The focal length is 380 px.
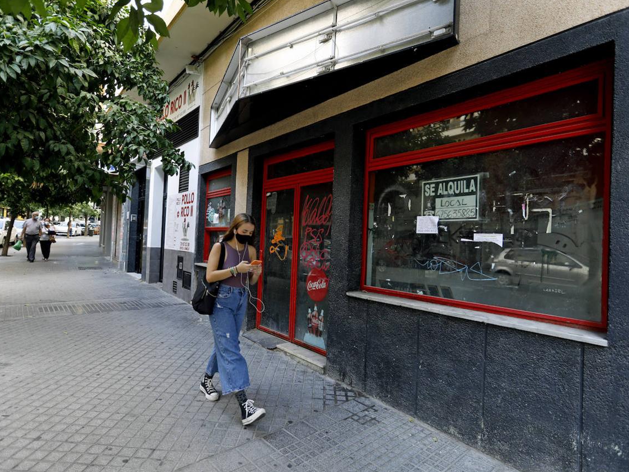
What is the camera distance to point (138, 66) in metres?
6.72

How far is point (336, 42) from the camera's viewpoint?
3.78 m

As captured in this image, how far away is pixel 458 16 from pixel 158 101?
5825mm

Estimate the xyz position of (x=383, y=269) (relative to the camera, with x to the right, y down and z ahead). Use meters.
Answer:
(0.75, 0.37, 4.11)

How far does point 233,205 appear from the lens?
6.66 metres

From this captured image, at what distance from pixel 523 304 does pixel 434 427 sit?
1285 mm

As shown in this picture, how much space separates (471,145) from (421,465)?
2.62 meters

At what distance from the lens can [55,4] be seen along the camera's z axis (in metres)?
5.10

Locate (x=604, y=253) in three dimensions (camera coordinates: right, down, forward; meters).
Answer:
(1.99, 0.12, 2.63)

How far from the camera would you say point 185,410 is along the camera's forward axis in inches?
134

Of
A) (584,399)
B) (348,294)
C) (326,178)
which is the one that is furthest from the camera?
(326,178)

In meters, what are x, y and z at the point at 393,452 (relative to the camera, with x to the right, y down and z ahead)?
(0.61, 1.66, 2.90)

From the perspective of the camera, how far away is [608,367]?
7.72ft

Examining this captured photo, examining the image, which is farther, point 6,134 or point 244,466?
point 6,134

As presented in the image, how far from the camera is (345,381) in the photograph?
411 centimetres

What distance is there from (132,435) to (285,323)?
2.85 metres

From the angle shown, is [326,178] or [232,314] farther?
[326,178]

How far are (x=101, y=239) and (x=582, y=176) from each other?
85.1 ft

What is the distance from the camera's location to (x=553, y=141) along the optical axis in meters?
2.91

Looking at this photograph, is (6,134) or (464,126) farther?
(6,134)

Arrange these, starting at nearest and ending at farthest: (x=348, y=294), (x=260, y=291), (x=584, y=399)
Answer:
(x=584, y=399)
(x=348, y=294)
(x=260, y=291)

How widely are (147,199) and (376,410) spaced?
1004 centimetres

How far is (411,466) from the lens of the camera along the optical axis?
2.74m
